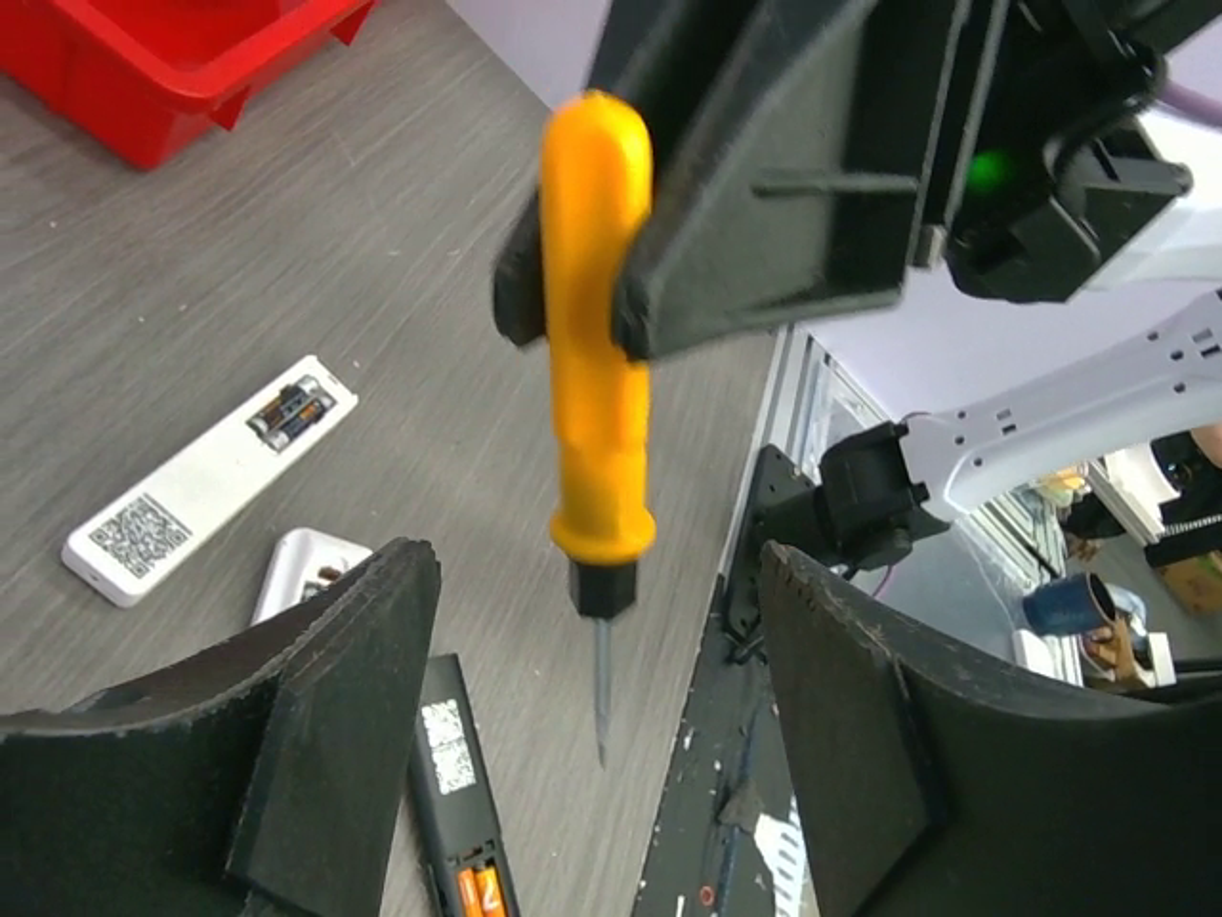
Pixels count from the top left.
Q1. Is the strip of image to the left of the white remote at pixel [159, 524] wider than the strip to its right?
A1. no

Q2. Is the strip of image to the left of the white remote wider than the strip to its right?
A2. no

